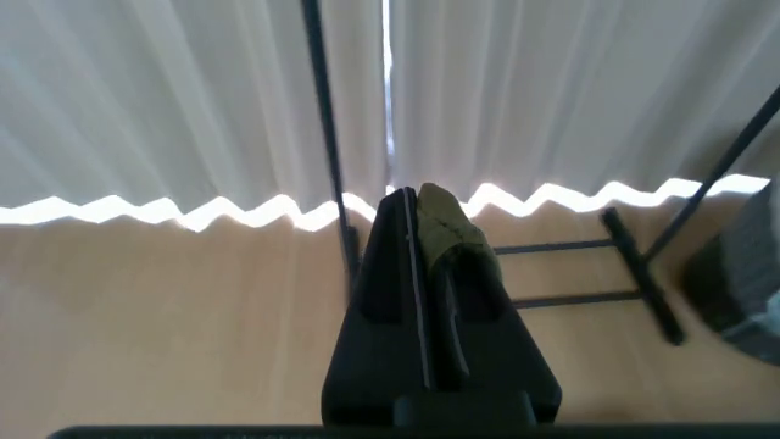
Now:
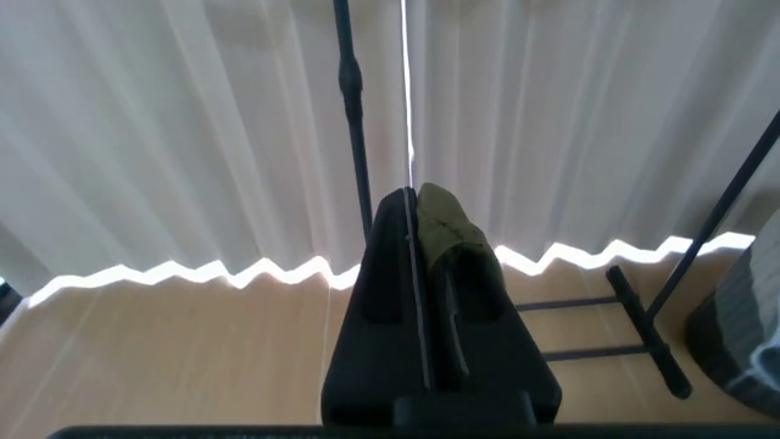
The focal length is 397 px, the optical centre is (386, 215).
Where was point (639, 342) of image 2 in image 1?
[633, 287]
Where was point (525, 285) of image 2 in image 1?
[512, 226]
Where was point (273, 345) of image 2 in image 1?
[232, 290]
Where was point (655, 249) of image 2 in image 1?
[655, 191]
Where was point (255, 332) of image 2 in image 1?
[212, 275]
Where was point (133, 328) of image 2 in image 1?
[74, 271]
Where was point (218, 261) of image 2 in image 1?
[167, 198]
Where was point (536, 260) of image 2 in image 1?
[524, 199]
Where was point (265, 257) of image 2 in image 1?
[221, 196]
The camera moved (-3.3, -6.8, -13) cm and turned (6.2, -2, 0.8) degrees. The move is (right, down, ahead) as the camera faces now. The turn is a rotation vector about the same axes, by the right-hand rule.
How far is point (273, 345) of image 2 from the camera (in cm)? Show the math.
Same point in image 1: (232, 290)
Lens distortion: small
With the camera's turn undone = (232, 290) rotated by (-6.2, 2, -0.8) degrees = (245, 336)
Parallax in x = 245 - 273 = -28 px
Pixels from centre = 245 - 386 = -141 px
Depth = (focal length * move right - pixels from centre * move ahead) / parallax = (397 * (-3.3) - (-141) * (-13)) / (-28) = (-1310.1 - 1833) / (-28) = -3143.1 / (-28) = 112.3 cm
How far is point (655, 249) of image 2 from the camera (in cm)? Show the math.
Same point in image 1: (655, 191)
Lens distortion: small
With the camera's turn undone = (655, 191) rotated by (-6.2, 2, -0.8) degrees = (675, 230)
Parallax in x = 675 - 655 = 20 px
Pixels from centre = 675 - 386 = 289 px
Depth = (focal length * move right - pixels from centre * move ahead) / parallax = (397 * (-3.3) - 289 * (-13)) / 20 = (-1310.1 - (-3757)) / 20 = 2446.9 / 20 = 122.3 cm
